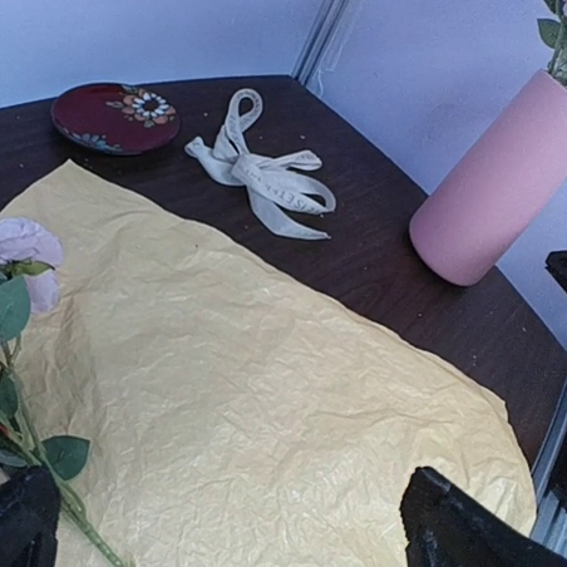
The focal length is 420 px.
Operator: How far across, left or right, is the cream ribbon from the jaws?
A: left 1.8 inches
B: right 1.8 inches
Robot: B
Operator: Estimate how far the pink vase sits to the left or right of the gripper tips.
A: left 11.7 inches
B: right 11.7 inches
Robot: B
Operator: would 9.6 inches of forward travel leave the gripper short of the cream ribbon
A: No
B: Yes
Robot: B
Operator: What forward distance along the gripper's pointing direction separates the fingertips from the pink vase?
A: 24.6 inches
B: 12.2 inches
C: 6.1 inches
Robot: B
